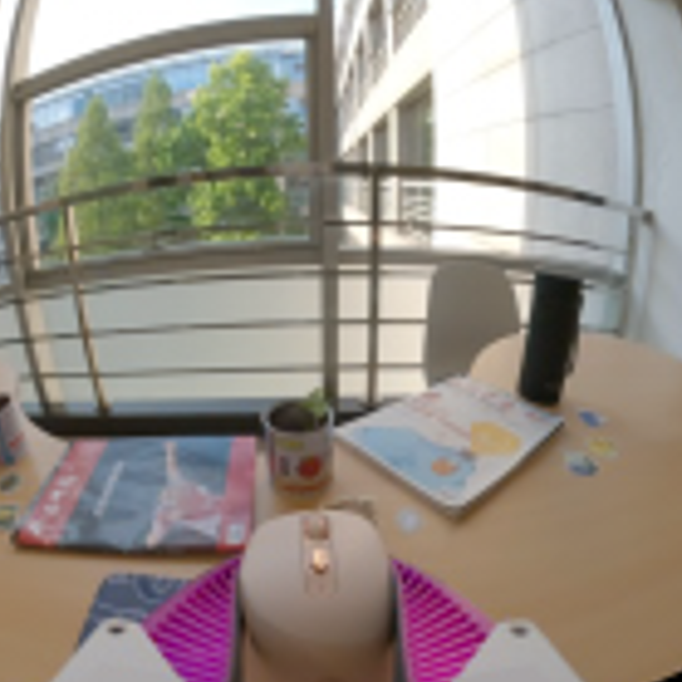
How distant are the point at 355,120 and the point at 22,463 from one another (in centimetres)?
181.3

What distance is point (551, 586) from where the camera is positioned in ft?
1.037

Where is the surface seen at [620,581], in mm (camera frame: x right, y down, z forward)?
(286, 222, 305)

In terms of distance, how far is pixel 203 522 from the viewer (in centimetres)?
39.5

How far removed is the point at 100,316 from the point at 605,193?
8.943 feet

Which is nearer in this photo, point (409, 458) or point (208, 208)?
point (409, 458)

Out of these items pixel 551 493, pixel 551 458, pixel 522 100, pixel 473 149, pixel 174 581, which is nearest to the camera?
pixel 174 581

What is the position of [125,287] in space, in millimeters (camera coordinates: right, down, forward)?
(-956, -269, 1750)

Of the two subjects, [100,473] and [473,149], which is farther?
[473,149]

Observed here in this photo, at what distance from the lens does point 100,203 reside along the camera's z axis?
5.372 feet

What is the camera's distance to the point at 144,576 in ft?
1.058

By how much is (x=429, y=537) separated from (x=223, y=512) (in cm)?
21.4

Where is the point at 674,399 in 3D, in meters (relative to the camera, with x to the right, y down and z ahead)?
(0.680, 0.087, 0.663)

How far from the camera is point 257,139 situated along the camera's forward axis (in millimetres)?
1633

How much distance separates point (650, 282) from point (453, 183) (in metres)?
1.127

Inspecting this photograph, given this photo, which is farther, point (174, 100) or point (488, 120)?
point (488, 120)

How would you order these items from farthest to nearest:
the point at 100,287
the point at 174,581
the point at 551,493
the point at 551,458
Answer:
the point at 100,287, the point at 551,458, the point at 551,493, the point at 174,581

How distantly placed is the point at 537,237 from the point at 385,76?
1.079 m

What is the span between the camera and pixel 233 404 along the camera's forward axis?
1.919 m

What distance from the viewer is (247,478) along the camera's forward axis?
466 mm

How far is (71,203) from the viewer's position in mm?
1582

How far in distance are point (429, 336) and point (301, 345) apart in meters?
0.725

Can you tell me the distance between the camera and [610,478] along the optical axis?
459 mm
